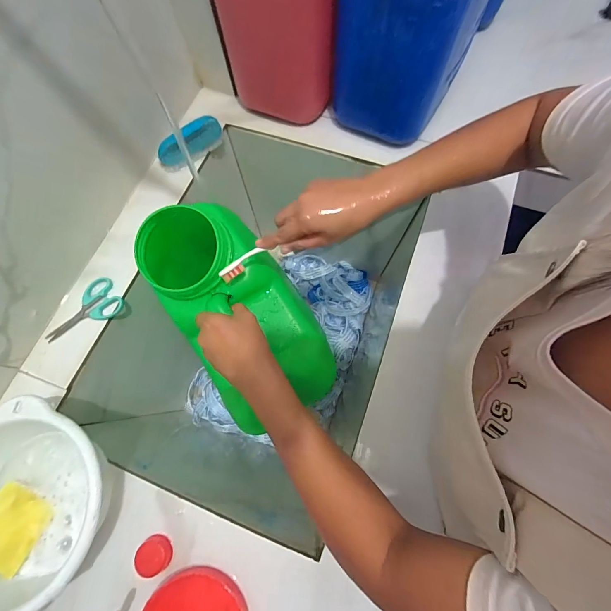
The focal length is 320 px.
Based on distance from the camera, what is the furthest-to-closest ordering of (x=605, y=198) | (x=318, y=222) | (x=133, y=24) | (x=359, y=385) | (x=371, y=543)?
(x=359, y=385), (x=133, y=24), (x=318, y=222), (x=371, y=543), (x=605, y=198)

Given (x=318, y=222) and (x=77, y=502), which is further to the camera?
(x=77, y=502)

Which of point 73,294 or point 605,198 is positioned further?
point 73,294

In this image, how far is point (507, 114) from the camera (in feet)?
1.185

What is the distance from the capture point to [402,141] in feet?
1.860

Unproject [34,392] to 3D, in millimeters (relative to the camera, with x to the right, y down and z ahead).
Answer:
(-393, 126, 471)

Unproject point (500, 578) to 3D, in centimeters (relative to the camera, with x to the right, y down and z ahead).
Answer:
(11.9, 16.6, 19.7)

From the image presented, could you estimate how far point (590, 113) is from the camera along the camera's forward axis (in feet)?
0.821

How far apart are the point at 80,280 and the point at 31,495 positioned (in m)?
0.301

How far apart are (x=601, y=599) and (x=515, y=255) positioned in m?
0.239

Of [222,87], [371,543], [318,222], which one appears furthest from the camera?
[222,87]

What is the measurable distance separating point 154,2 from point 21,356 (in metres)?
0.571

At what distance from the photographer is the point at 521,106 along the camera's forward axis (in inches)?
14.02

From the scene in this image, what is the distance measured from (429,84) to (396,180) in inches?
9.88

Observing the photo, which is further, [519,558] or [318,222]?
[318,222]

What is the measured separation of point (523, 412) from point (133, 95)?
2.218 ft

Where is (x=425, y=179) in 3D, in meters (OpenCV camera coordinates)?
(0.131, -0.137, 0.353)

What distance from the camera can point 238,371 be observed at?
35.0 cm

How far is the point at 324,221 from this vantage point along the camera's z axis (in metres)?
0.357

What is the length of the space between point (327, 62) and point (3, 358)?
0.624m

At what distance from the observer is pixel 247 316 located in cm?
38.5

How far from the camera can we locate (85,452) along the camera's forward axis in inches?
14.59

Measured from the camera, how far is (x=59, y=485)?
1.350 feet
